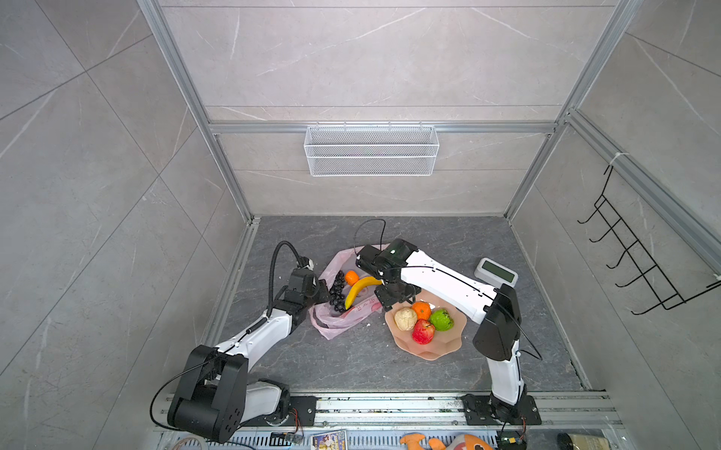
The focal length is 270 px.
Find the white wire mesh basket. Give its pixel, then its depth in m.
(329, 153), 0.901 m
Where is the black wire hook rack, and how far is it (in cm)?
(649, 268), 63.6 cm
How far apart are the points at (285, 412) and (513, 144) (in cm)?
112.5
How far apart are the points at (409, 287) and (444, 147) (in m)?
0.58
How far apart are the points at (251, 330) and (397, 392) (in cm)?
50.1
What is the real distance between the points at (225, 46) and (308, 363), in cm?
94.8
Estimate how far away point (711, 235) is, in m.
0.53
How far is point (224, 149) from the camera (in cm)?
101.5
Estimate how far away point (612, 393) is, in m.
0.78
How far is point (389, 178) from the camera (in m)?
1.12
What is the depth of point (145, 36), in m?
0.70
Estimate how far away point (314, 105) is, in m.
0.89
